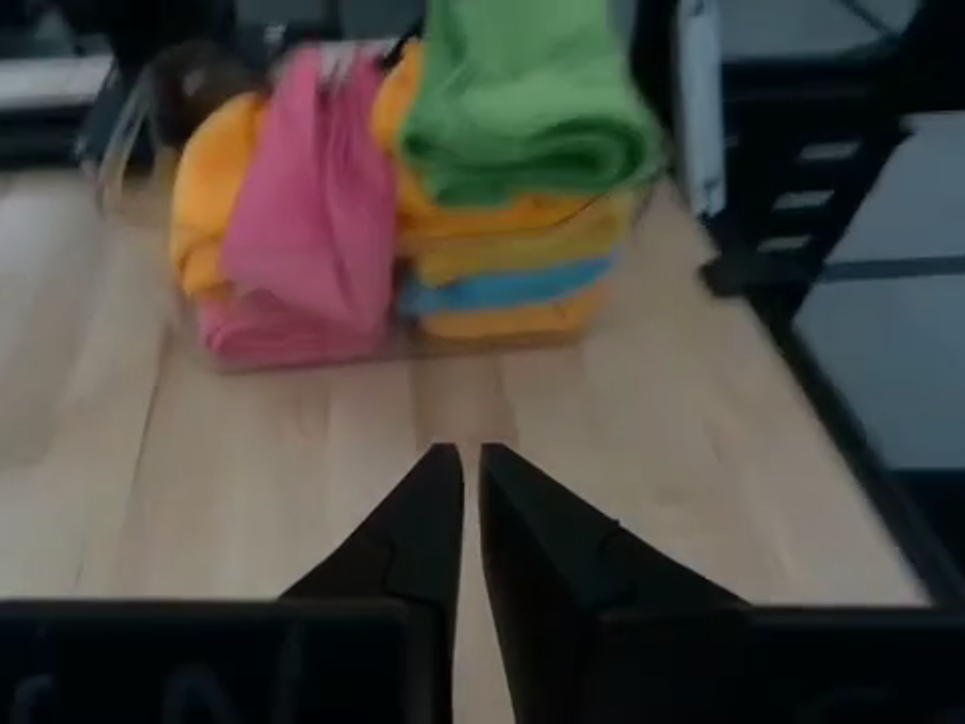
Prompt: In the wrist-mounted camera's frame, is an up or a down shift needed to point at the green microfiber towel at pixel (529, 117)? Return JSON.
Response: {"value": "up"}

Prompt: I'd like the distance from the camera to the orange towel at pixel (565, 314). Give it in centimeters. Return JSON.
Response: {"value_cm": 35.0}

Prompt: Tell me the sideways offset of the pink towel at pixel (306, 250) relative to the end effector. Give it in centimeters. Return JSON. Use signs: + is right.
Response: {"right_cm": -6.6}

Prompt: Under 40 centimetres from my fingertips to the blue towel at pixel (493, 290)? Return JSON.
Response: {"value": true}

